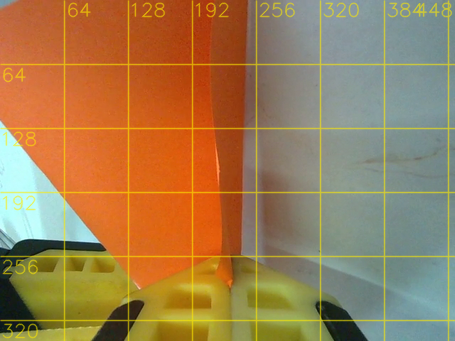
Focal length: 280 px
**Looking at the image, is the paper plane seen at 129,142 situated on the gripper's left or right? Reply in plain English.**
Aligning the TCP with the paper plane seen at 129,142 requires a shift to the left.

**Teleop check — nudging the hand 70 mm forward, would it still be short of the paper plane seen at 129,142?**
nope

